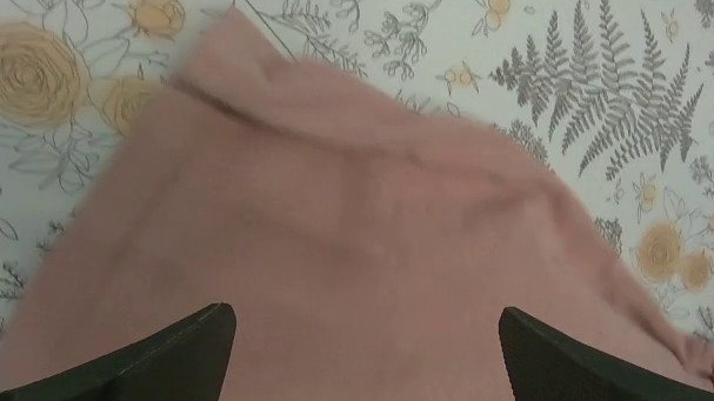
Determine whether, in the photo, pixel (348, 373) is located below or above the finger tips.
below
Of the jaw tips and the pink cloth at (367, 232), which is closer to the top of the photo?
the pink cloth at (367, 232)
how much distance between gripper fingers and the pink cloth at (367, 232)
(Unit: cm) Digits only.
9.4
